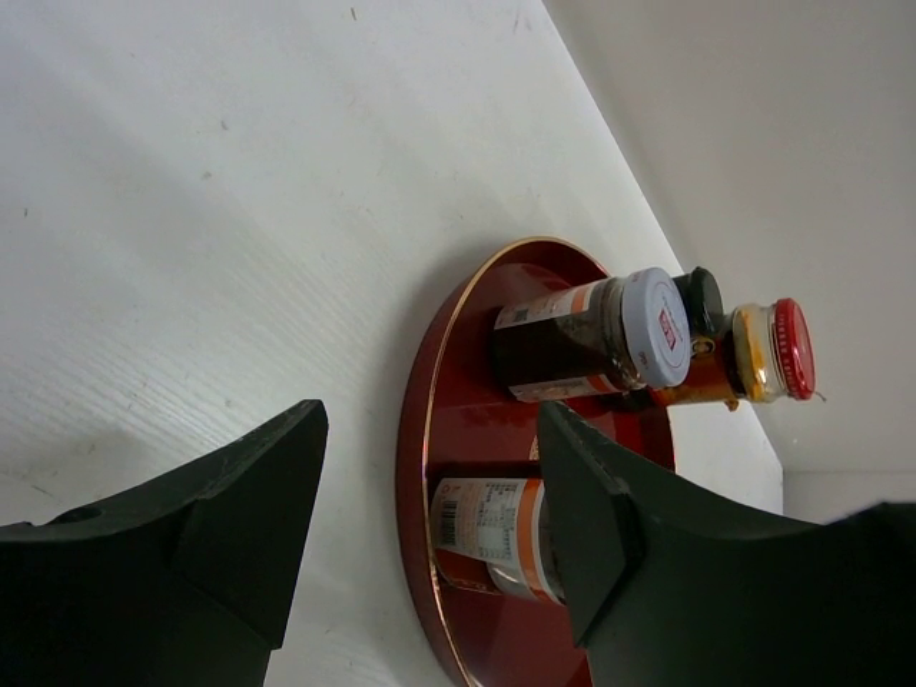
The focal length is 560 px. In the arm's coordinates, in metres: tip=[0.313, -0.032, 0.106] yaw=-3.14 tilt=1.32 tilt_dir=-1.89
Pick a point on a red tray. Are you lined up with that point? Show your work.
Red tray: at (491, 640)
Spot straight below the gripper: (244, 441)
Error right in the picture ≈ 0.149 m
Error up in the picture ≈ -0.090 m
Picture right, in the arm's axes = (cos(yaw), sin(yaw)) = (cos(-3.14), sin(-3.14)) = (-1.000, -0.002)
Picture up, in the arm's axes = (-sin(yaw), cos(yaw)) = (0.002, -1.000)
Move = error right · picture right + error up · picture up = 0.149 · (-1.000, -0.002) + (-0.090) · (0.002, -1.000) = (-0.149, 0.090) m
New position = tip + move = (0.313, -0.032) + (-0.149, 0.090) = (0.164, 0.058) m
Length of the move = √((-0.149)² + 0.090²) = 0.174 m
Lined up (within 0.02 m)? 0.174 ≥ 0.02, so no
